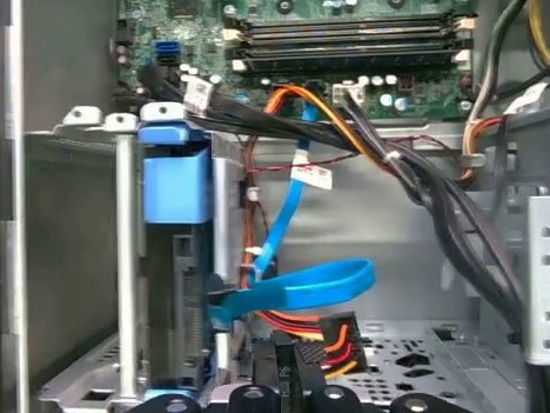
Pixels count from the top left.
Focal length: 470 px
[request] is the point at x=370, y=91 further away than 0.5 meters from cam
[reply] No.
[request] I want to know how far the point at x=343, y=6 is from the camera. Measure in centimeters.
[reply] The point at x=343, y=6 sits about 31.1 centimeters away.
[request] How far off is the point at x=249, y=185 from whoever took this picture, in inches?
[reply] About 10.4 inches from the camera.
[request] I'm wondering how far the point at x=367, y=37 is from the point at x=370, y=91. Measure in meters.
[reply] ~0.035 meters
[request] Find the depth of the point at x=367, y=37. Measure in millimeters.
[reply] 303 millimeters, roughly.
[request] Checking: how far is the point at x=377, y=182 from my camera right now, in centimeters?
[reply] Close to 33.4 centimeters.
